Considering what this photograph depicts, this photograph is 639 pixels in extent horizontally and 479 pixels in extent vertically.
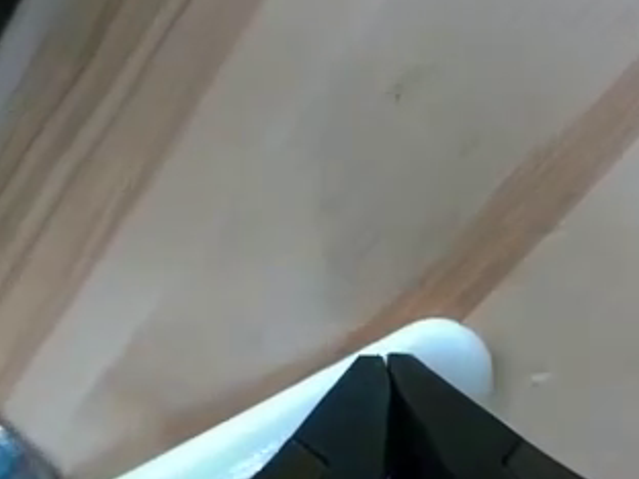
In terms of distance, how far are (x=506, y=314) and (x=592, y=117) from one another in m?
0.031

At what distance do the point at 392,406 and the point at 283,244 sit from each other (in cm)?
3.4

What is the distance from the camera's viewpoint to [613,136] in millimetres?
93

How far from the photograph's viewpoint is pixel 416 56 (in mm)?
97

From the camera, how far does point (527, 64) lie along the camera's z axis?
94 mm

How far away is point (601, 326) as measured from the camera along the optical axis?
0.099 m

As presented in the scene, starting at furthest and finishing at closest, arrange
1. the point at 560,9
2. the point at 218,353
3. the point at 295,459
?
the point at 218,353 → the point at 560,9 → the point at 295,459

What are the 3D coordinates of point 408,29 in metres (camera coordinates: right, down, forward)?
(0.013, -0.030, 0.097)

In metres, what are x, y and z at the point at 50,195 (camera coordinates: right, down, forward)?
(-0.046, -0.007, 0.115)

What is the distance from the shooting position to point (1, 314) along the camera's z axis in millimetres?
122

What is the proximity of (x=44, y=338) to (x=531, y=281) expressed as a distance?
0.086m

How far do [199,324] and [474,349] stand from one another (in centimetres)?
4.6

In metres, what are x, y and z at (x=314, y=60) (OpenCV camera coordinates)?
(-0.001, -0.027, 0.100)

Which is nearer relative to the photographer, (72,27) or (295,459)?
(295,459)

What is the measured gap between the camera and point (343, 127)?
0.101 m

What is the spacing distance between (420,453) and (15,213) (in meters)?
0.082

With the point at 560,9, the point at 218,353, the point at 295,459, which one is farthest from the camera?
the point at 218,353

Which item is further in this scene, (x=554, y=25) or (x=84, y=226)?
(x=84, y=226)

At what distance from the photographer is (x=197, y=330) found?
0.114 meters

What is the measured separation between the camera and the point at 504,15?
93 millimetres

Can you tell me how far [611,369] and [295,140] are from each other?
0.196 feet

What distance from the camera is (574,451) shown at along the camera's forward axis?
103mm

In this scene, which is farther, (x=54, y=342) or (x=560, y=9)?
(x=54, y=342)
